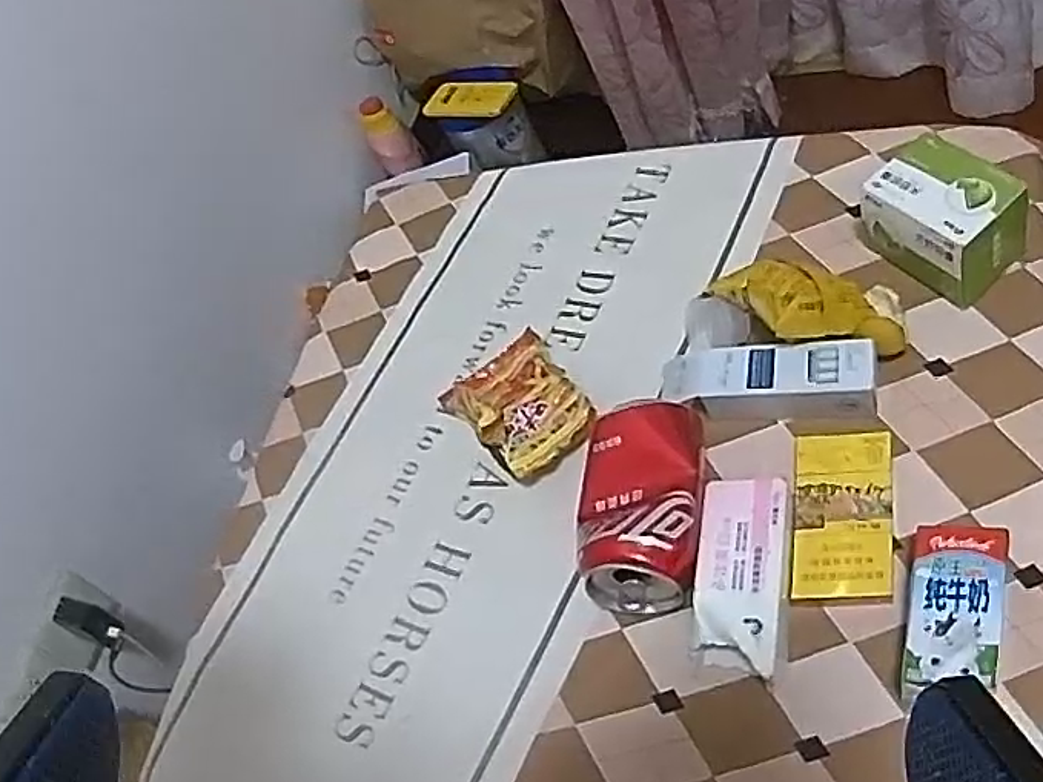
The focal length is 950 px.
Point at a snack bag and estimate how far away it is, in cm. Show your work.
Position in the image: (519, 414)
Edge pixels: (480, 443), (569, 376)
Size in pixels = sqrt((569 - 480)^2 + (443 - 376)^2) = 111 px
Actual size ≈ 7.2 cm
Distance from the camera = focal length * actual size / size in pixels = 950 * 7.2 / 111 = 61.6 cm
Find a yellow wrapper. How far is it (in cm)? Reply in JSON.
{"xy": [788, 294], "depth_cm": 52.9}
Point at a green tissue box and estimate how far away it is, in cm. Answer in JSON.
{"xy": [945, 198], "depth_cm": 52.3}
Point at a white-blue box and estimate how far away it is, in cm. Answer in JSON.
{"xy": [776, 375], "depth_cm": 53.7}
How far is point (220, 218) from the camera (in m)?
1.157
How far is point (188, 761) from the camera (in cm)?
57.6
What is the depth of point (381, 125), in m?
1.378
